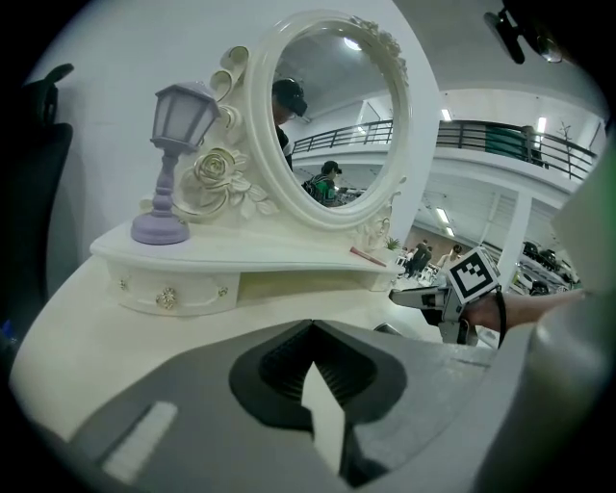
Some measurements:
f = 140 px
### Is it more than 100 millimeters from the camera to point (246, 190)? (Y/N)
Y.

### How far back from the lens is point (344, 367), in mm?
70

### What's the depth to point (208, 295), in mm?
156

### Point (386, 222) or point (320, 256): which one is farther away from the camera?
point (386, 222)

### Is point (349, 320) located more distant from the camera compared to point (221, 260)? (Y/N)
Y.

